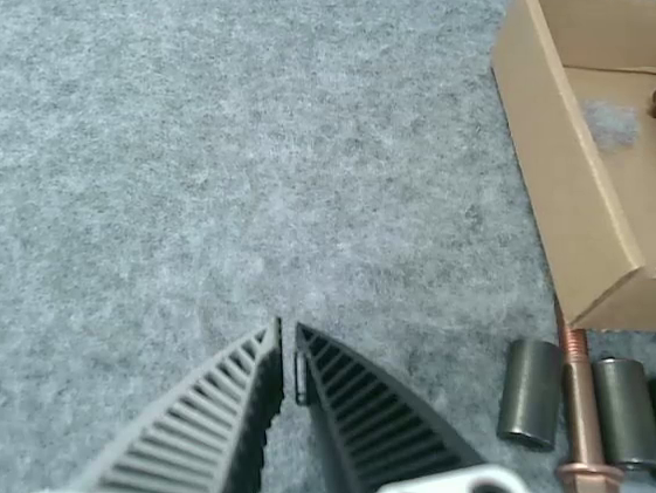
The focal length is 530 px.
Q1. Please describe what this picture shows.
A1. The picture shows a gripper with two ribbed fingers above a grey, felt-like surface, with an open brown box, dark metallic cylinders and a copper-coloured bolt on the right.

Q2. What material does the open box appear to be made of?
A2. The open box appears to be made of cardboard.

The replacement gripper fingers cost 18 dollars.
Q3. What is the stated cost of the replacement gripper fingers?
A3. 18 dollars.

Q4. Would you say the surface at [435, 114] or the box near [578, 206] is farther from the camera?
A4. I'd go with the surface at [435, 114].

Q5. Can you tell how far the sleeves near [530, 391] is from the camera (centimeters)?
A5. Estimated at 16.0 cm.

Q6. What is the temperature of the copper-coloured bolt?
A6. The temperature of the bolt cannot be determined from the photo.

